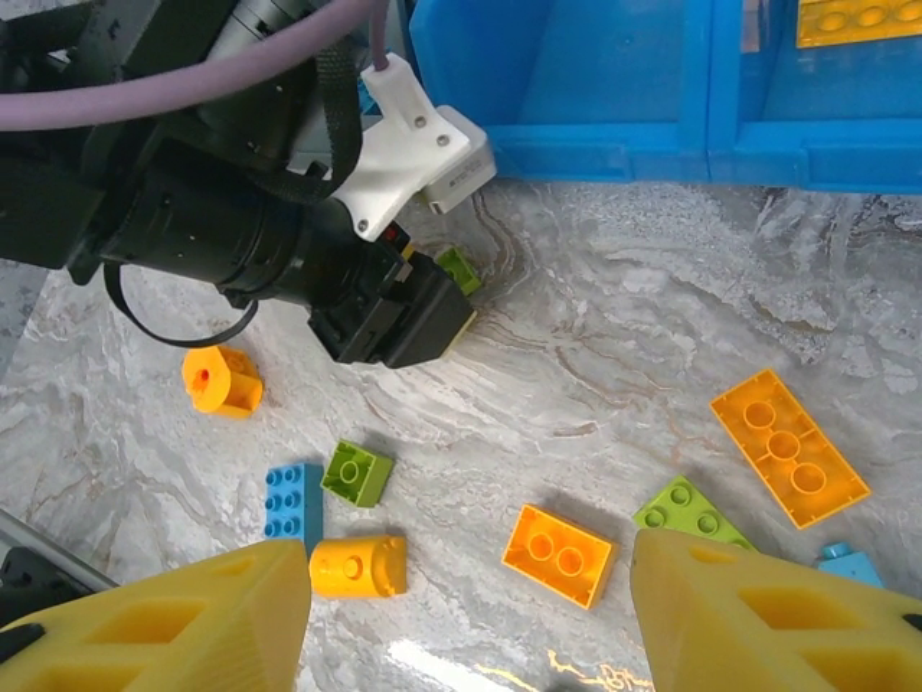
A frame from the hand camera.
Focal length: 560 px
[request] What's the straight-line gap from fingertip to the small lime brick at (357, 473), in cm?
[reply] 25.6cm.
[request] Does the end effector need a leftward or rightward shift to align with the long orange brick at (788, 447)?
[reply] Right.
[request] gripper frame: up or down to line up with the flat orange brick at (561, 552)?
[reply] Down.
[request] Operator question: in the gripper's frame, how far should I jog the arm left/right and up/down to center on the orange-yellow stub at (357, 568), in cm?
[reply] 5.8cm left / 16.9cm down.
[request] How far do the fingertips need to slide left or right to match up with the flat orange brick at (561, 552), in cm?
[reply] 4.7cm right.
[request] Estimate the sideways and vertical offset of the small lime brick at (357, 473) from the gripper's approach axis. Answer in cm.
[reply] 6.3cm left / 14.1cm down.
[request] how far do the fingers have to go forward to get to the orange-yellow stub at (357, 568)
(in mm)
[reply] 157mm.
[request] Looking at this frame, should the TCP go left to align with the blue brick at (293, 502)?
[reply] Yes.
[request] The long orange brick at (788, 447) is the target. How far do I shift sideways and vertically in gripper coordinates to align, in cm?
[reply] 14.0cm right / 7.1cm down.
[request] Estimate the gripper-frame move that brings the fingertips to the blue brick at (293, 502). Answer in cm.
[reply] 10.7cm left / 16.7cm down / 20.8cm forward.
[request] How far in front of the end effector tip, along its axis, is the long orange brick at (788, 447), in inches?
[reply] 5.1in.
